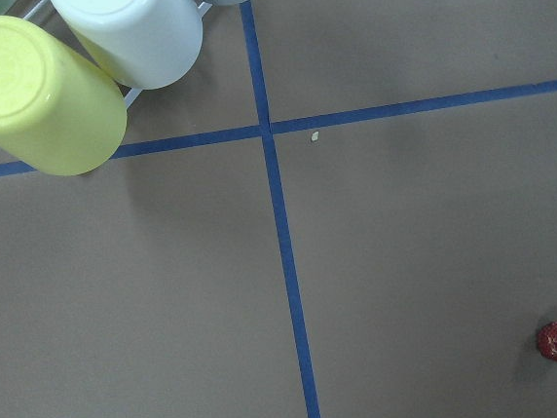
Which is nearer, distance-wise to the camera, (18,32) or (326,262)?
(18,32)

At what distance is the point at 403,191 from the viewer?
1.221 ft

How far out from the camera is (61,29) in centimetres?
36.9

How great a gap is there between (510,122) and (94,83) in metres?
0.32

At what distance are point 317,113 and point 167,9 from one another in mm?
167

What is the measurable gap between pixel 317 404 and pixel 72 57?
0.30 metres

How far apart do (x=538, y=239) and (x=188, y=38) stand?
31.6cm

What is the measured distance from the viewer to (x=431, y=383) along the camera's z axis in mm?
363

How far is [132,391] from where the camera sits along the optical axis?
1.167 ft

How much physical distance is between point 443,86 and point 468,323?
19.8cm

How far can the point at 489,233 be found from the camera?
0.37 m

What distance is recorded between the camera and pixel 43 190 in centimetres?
36.3

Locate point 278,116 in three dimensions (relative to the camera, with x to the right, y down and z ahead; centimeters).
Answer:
(0.0, -7.6, 37.3)

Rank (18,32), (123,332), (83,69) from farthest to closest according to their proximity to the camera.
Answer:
(123,332) → (83,69) → (18,32)

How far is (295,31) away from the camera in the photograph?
37.8 centimetres

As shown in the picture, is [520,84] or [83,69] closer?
[83,69]

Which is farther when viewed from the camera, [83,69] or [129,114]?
[129,114]

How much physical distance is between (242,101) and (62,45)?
0.539ft

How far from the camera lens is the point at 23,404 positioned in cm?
35.3

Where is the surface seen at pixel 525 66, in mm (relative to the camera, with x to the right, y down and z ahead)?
(211, -122, 382)

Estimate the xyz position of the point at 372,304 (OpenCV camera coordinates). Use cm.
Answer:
(7.6, 7.8, 36.6)

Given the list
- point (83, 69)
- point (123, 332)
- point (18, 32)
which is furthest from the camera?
point (123, 332)

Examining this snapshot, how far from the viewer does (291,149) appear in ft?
1.22
